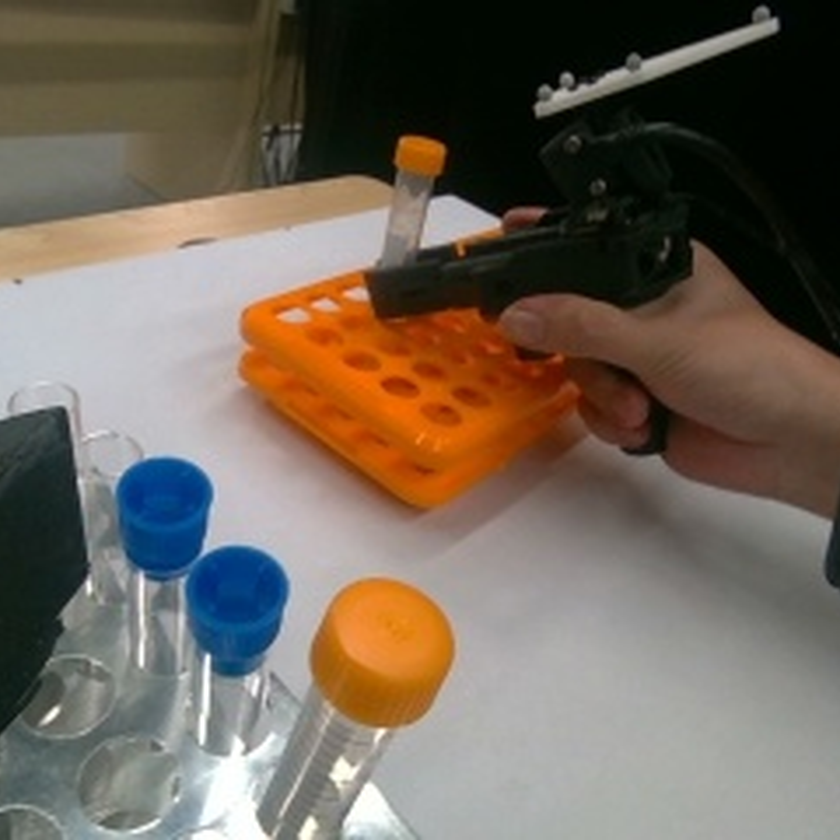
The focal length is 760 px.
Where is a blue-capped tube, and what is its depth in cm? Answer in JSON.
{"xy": [236, 579], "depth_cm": 12.6}
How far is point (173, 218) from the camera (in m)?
0.572
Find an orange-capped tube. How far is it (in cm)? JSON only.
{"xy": [383, 656], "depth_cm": 11.2}
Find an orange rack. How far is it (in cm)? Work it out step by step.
Position in the image: (414, 393)
Endpoints: (276, 294), (515, 453)
Size in pixels = √((515 - 276)² + (453 - 294)²) = 287 px
Real size ≈ 13.4 cm
Depth = focal length × real size / size in pixels = 760 × 13.4 / 287 = 35.5 cm
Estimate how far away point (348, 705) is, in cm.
11.4
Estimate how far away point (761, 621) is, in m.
0.324
